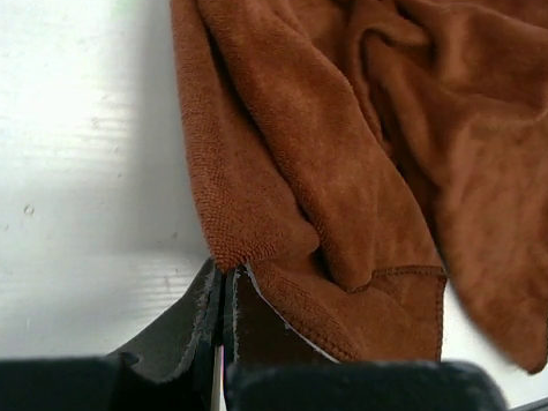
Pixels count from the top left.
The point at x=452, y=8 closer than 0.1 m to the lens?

no

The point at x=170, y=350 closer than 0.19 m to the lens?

yes

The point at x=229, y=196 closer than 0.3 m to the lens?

yes

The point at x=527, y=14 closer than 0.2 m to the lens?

no

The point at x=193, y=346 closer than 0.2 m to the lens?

yes

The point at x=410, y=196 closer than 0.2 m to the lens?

no

